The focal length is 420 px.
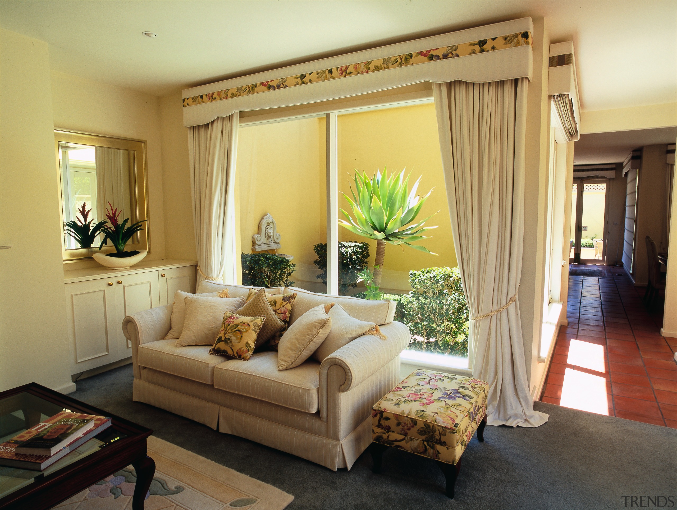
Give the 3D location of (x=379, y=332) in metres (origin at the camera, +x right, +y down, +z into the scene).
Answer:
(0.25, 0.48, 2.59)

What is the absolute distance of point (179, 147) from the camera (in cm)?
437

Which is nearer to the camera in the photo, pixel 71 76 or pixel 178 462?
pixel 178 462

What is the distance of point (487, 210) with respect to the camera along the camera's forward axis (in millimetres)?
2760

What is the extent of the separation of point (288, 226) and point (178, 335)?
1347 millimetres

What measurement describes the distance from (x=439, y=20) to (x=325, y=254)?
6.42 feet

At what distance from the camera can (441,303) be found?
3.21 meters

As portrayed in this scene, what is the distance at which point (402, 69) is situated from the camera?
293 cm

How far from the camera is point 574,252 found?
11.3 m

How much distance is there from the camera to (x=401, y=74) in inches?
116

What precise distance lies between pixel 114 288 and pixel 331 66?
263 cm

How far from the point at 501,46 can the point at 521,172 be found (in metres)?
0.79

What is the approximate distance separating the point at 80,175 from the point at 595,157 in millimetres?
10044

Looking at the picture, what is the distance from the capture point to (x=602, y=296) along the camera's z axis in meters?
6.93

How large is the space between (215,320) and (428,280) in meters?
1.62

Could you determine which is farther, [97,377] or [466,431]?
[97,377]

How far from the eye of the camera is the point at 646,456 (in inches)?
95.2

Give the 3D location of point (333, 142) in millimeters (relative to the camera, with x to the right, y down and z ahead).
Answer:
(-46, -949, 3537)

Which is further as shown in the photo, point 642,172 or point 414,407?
point 642,172

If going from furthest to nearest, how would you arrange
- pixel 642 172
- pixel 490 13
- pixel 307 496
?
pixel 642 172 > pixel 490 13 > pixel 307 496

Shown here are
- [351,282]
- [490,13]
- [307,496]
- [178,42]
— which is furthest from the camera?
[351,282]

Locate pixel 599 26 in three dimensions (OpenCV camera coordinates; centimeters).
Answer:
(169, -148, 271)

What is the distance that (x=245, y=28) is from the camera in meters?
2.81
